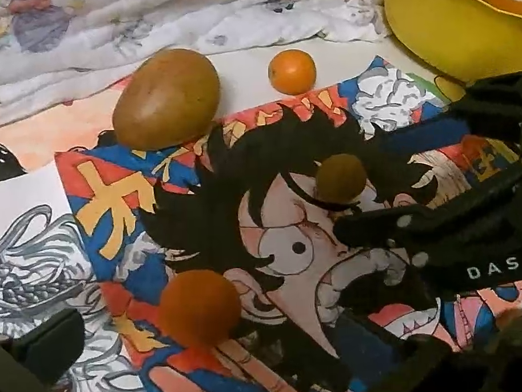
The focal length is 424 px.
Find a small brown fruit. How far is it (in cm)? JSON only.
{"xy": [339, 177], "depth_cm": 22.2}
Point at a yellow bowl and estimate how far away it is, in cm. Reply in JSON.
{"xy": [451, 25], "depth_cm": 28.5}
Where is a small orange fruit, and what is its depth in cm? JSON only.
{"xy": [199, 309], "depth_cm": 16.5}
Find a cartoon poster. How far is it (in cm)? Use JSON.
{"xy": [113, 214], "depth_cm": 21.5}
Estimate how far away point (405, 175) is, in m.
0.25
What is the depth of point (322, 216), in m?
0.23
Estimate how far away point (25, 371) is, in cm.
8.4
